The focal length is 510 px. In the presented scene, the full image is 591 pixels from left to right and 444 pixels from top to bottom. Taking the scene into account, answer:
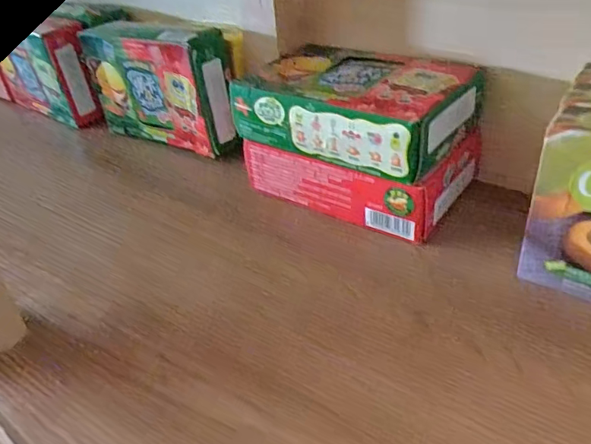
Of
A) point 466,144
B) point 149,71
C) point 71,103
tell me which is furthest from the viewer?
point 71,103

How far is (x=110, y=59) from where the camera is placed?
424 millimetres

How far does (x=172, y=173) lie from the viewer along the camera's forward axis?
1.322 feet

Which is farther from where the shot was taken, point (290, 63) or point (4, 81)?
point (4, 81)

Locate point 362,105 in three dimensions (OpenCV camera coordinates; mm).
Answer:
(38, -65, 287)

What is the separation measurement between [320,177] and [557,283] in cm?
14.9

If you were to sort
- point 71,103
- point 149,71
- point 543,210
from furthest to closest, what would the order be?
point 71,103 → point 149,71 → point 543,210

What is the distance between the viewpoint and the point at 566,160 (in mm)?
232

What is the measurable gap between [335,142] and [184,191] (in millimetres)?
129

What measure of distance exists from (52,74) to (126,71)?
12.2 cm

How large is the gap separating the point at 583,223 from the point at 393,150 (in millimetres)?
100

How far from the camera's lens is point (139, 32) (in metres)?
0.40

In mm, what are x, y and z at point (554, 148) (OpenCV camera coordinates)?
(118, -33, 233)

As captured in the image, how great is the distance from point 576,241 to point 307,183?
162 mm

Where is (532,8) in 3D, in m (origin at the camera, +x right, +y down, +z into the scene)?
(0.155, -0.139, 0.336)

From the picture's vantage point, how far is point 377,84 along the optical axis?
1.023 ft

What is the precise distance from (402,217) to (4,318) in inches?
9.47

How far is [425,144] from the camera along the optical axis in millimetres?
279

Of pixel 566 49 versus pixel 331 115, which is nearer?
pixel 331 115

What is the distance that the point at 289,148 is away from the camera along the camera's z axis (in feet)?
1.10

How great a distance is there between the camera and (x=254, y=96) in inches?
12.88

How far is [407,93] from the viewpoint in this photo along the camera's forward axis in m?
0.29

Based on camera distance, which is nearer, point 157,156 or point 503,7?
point 503,7
